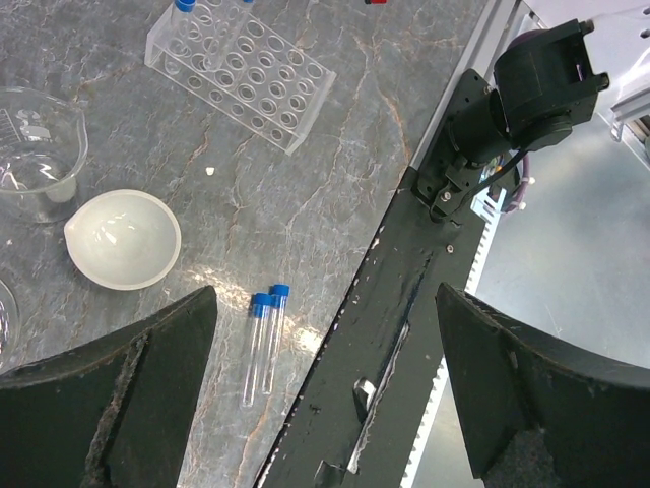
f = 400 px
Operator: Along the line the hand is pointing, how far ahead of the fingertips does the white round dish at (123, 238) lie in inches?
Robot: About 3.5 in.
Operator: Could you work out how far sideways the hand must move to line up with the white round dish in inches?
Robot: Left by 5.3 in.
